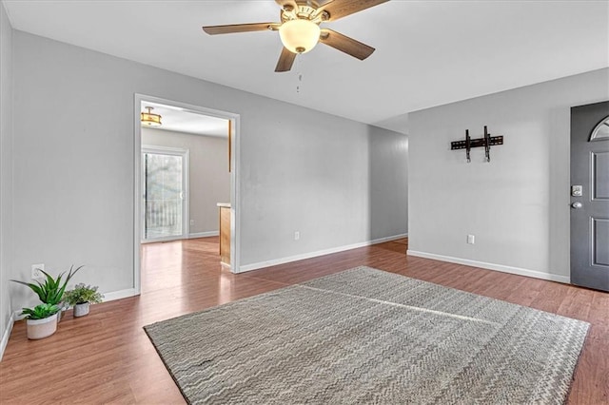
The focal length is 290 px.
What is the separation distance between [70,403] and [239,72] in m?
3.22

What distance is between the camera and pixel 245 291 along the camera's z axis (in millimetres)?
3219

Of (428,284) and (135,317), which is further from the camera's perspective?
(428,284)

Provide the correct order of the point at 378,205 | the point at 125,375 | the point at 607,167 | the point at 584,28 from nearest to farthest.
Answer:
1. the point at 125,375
2. the point at 584,28
3. the point at 607,167
4. the point at 378,205

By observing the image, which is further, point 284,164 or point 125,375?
point 284,164

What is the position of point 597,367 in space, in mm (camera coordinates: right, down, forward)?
(1839, 1038, 1806)

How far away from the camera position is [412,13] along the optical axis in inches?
88.7

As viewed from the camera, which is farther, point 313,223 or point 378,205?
point 378,205

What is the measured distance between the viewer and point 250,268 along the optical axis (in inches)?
162

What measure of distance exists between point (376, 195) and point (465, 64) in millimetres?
3402

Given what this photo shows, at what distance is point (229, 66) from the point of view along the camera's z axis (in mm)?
3197

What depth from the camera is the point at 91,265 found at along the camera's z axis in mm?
2842

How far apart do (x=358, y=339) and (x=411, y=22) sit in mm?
2558

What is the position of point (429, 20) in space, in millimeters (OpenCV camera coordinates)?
(1019, -1484, 2340)

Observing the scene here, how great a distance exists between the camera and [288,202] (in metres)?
4.60

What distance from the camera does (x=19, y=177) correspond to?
97.1 inches

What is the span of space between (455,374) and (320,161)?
3848mm

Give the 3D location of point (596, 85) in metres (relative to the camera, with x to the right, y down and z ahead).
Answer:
(3.36, -1.36, 3.31)

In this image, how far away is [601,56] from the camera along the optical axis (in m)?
2.97

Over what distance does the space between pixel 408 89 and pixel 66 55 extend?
3.90 m

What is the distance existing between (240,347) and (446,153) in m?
4.20

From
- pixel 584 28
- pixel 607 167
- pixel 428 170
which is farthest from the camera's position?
pixel 428 170

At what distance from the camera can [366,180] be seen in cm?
603
